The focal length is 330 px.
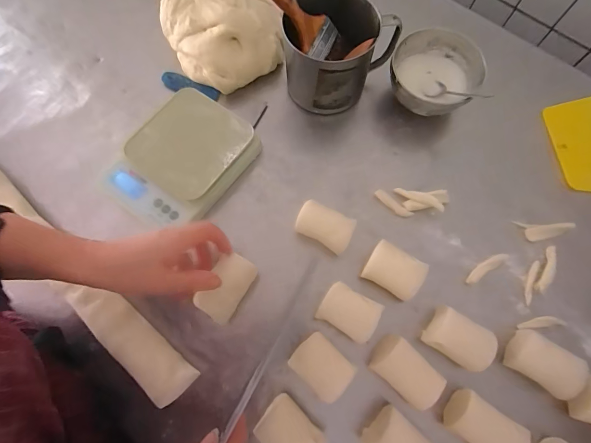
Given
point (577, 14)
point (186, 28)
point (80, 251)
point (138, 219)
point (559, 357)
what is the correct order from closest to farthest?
point (80, 251) → point (559, 357) → point (138, 219) → point (186, 28) → point (577, 14)

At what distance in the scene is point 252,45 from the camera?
1.549 ft

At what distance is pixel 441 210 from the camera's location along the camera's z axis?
0.44 meters

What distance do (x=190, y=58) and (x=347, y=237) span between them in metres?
0.36

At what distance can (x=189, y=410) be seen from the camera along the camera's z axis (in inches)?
14.83

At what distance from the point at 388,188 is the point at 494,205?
0.477 ft

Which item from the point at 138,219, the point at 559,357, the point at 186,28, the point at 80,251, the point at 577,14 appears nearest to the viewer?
the point at 80,251

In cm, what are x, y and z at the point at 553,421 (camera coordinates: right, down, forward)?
(29.7, 23.0, 37.6)

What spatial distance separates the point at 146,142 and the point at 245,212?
0.17 meters

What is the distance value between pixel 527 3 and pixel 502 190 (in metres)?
0.65

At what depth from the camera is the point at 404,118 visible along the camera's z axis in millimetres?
504

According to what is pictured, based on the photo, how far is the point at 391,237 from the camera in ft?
1.44

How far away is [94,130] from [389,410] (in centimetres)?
55.0

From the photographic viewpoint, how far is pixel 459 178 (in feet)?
1.51

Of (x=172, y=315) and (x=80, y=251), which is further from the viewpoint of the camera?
(x=172, y=315)

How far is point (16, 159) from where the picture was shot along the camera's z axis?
18.75 inches

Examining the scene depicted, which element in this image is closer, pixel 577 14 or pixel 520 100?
pixel 520 100

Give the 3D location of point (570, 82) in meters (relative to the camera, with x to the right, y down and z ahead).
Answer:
(0.446, -0.225, 0.529)

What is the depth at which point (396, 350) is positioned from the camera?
36.3 centimetres

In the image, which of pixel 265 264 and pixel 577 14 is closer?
pixel 265 264

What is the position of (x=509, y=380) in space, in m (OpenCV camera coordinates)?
(0.258, 0.192, 0.393)

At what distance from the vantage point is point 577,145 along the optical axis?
1.565 feet

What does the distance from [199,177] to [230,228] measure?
0.08 meters
